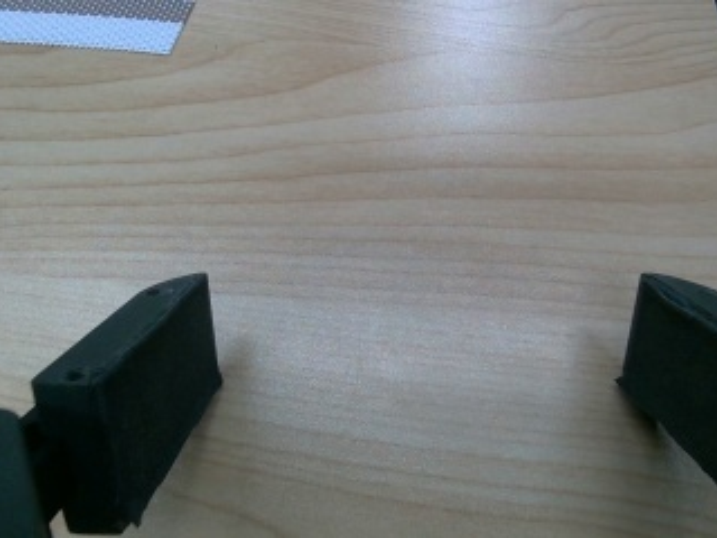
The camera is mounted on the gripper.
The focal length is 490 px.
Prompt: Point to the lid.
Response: Not in this picture

